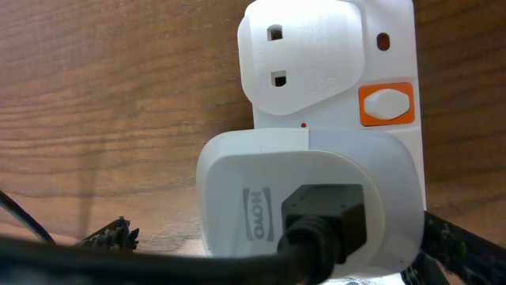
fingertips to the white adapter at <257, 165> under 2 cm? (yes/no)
no
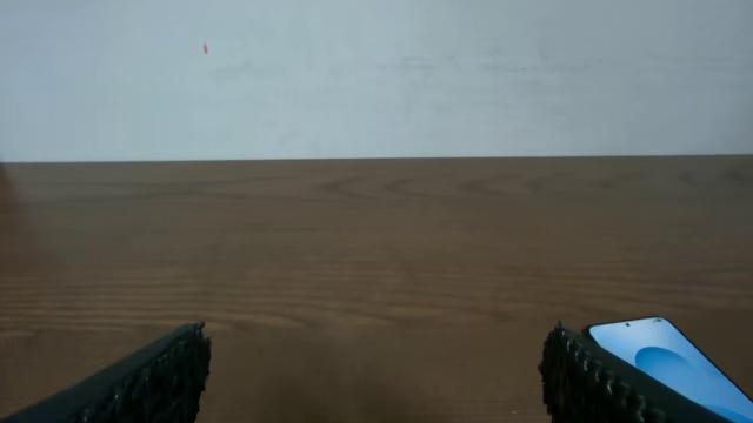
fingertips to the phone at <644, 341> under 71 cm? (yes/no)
yes
